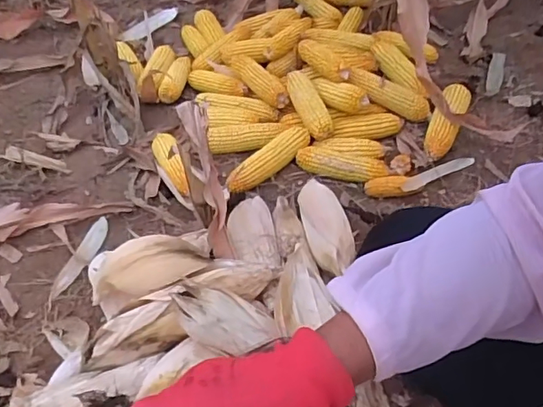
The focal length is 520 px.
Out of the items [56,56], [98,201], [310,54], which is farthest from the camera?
[56,56]

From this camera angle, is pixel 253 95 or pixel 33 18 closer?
pixel 253 95

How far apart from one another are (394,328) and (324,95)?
864 millimetres

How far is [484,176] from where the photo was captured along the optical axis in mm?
1054

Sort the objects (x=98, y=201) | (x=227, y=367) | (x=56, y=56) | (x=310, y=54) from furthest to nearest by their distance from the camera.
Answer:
(x=56, y=56) → (x=310, y=54) → (x=98, y=201) → (x=227, y=367)

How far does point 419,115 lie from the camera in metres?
1.150

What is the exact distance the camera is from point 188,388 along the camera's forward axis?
326 millimetres

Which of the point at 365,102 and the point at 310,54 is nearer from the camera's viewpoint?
the point at 365,102

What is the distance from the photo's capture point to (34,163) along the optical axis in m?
1.136

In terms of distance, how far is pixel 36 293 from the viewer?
900mm

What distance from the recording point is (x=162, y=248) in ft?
2.459

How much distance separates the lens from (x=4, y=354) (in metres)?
0.834

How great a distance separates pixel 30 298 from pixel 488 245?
2.577 feet

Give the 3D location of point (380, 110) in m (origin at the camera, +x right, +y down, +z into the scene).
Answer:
(0.238, -0.204, 1.140)

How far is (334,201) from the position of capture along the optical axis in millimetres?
933

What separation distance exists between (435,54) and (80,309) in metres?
1.020

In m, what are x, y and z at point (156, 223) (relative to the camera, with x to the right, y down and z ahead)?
(-0.226, 0.040, 1.002)

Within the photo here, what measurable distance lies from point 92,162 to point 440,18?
1022 millimetres

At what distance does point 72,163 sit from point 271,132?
457 mm

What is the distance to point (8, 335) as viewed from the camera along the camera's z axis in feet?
2.782

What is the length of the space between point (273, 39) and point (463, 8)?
56.4cm

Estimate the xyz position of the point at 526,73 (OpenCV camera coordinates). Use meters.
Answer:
(0.640, -0.328, 1.332)

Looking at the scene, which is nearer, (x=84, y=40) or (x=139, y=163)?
(x=139, y=163)
